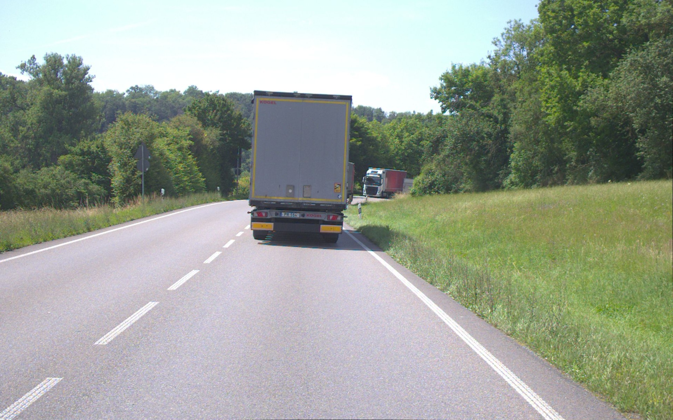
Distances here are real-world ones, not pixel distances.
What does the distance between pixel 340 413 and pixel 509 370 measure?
2507 mm

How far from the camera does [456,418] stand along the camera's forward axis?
7802 millimetres

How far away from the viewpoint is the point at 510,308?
13971 millimetres

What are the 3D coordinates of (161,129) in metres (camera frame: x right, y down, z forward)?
(-9.98, -4.37, 69.18)

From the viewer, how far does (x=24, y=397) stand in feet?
27.4

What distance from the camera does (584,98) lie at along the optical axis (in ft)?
250

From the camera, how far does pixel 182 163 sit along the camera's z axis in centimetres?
7501

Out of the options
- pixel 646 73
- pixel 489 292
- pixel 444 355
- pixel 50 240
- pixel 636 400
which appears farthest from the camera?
pixel 646 73

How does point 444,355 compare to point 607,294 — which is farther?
point 607,294

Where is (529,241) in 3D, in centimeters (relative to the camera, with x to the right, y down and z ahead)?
(481, 87, 2960)

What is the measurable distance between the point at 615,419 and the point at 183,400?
2.96m

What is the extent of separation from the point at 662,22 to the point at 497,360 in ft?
202

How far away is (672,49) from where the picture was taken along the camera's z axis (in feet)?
217

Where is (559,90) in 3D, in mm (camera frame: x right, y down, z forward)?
(14629, -7425, 77968)

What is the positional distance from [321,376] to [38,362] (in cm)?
238

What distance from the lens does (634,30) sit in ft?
239

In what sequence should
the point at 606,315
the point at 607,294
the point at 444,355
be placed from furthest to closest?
the point at 607,294, the point at 606,315, the point at 444,355

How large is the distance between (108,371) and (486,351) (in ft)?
11.7

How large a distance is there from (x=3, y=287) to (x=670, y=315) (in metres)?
8.74

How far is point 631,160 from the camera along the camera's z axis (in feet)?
247

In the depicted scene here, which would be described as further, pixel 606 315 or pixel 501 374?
pixel 606 315

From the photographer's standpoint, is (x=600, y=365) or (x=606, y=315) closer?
(x=600, y=365)

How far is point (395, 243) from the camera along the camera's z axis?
3081 centimetres
